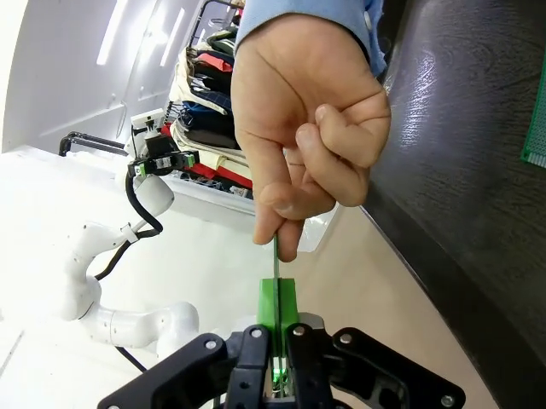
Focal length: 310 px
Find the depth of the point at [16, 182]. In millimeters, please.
The depth is 1596 mm.
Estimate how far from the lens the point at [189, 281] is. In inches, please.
About 76.0 in from the camera.
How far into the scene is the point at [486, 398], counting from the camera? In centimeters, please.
The point at [486, 398] sits about 16.7 cm away.
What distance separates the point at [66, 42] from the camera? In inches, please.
Approximately 68.6 in.
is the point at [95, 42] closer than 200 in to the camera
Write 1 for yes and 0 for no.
1
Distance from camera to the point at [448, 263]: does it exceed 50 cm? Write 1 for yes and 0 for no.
0
